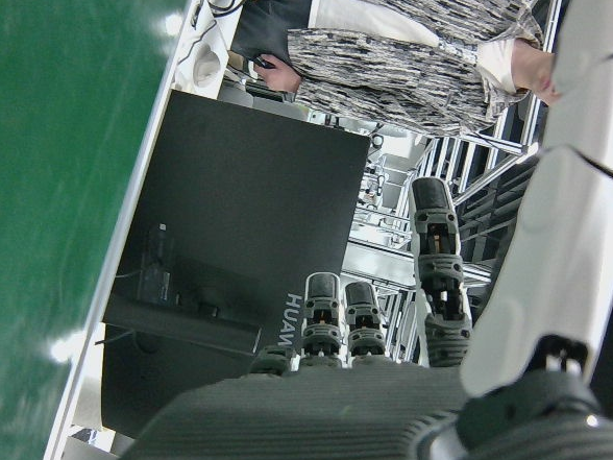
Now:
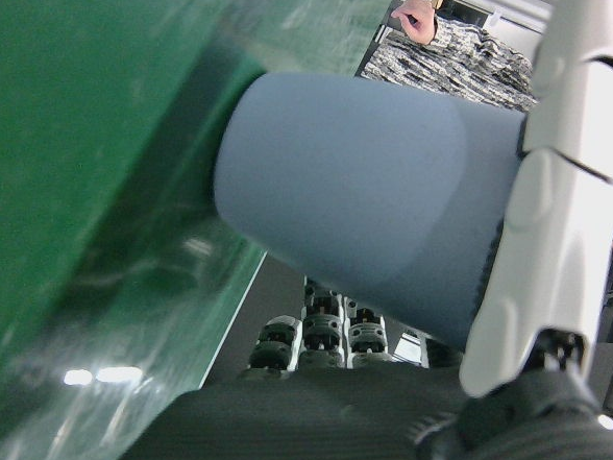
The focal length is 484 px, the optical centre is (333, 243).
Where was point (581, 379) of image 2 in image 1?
on the gripper
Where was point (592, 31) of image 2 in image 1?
moved
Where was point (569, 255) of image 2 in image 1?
moved
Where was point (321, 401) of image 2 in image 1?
on the gripper
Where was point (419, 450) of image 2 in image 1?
on the gripper
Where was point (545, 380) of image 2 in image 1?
on the gripper
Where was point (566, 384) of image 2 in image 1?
on the gripper
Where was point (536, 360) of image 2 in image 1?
on the gripper
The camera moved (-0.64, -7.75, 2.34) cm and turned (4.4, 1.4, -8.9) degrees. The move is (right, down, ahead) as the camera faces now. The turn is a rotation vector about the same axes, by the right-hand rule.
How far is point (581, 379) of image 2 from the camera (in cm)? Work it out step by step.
Match in image 1: it moves with the camera, so can't triangulate
Depth by eye ≈ 6.9 cm
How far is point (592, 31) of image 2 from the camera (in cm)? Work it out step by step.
Match in image 1: it moved, so can't triangulate
Depth by eye ≈ 7.9 cm
